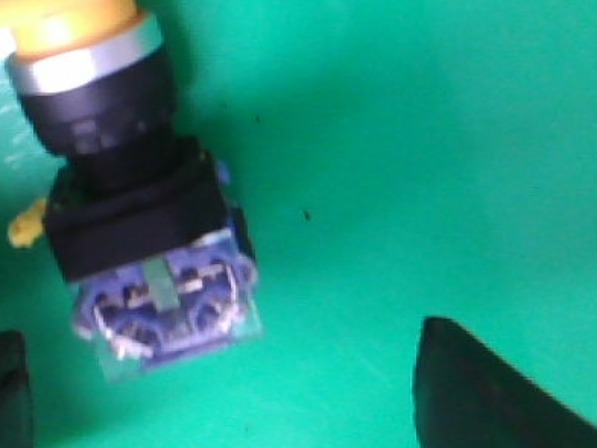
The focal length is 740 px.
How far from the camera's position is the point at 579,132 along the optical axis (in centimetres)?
17.5

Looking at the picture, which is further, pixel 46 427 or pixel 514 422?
pixel 46 427

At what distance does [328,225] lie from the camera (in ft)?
0.574

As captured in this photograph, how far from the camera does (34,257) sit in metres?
0.164

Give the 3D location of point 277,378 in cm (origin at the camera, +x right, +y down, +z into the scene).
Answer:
(-0.6, 3.9, 19.2)

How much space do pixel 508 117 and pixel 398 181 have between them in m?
0.028

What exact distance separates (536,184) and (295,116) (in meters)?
0.059

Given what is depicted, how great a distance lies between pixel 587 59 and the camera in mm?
168

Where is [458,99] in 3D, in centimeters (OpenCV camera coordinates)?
(3.5, -2.8, 16.7)

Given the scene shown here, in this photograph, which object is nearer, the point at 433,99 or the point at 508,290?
the point at 433,99

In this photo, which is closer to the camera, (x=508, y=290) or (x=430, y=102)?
(x=430, y=102)

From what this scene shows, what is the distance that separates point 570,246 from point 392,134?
0.054 m

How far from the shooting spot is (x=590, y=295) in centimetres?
19.3

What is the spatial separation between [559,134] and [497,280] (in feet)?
0.124

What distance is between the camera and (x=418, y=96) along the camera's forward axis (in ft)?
0.544

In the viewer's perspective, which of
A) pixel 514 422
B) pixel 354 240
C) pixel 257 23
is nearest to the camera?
pixel 514 422

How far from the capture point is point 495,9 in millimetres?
160

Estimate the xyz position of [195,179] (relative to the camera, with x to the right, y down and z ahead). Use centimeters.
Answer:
(-1.9, -0.8, 13.5)

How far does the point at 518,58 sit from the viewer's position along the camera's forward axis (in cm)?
16.6

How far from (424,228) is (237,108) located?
2.11 inches

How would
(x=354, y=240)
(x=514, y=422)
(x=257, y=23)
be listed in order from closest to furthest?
(x=514, y=422), (x=257, y=23), (x=354, y=240)

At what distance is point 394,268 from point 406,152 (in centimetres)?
2.9

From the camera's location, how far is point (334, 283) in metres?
0.183
